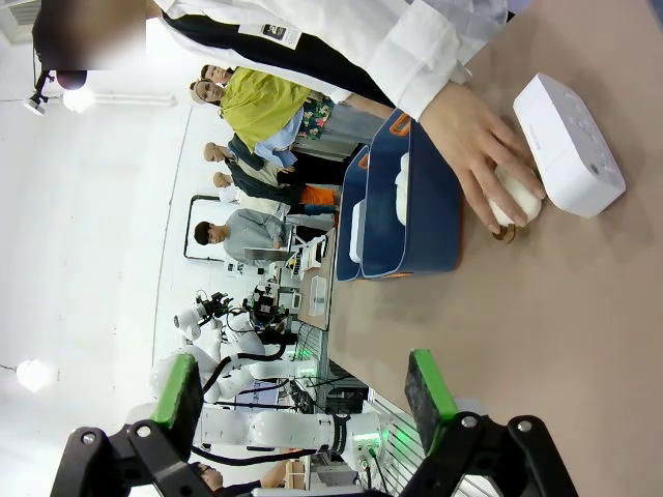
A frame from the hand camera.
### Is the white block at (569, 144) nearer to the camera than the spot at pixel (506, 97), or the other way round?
the white block at (569, 144)

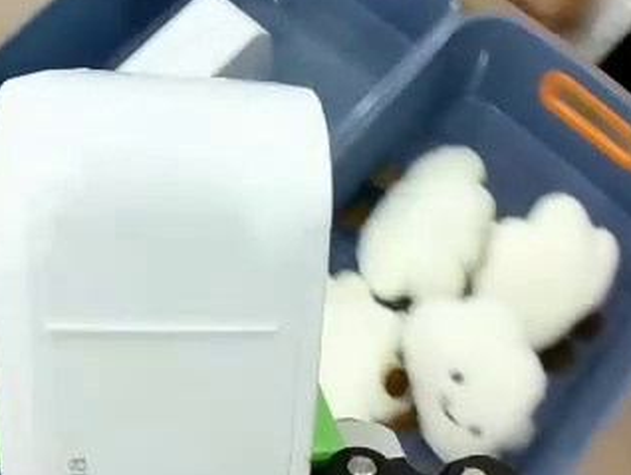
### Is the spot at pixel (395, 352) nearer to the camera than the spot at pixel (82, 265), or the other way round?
the spot at pixel (82, 265)

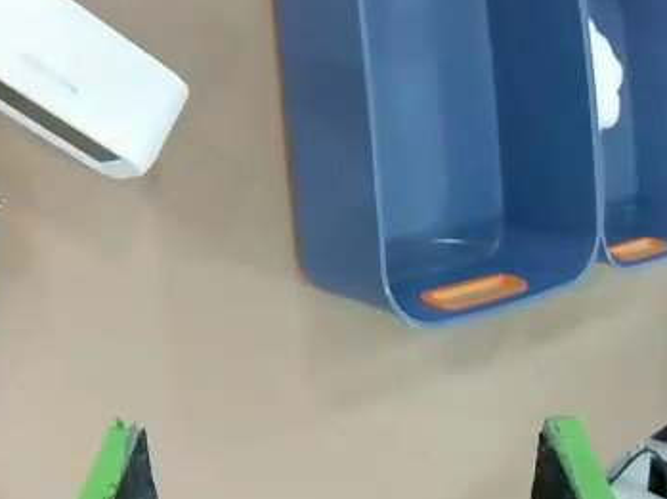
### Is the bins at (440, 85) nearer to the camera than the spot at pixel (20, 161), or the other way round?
the spot at pixel (20, 161)

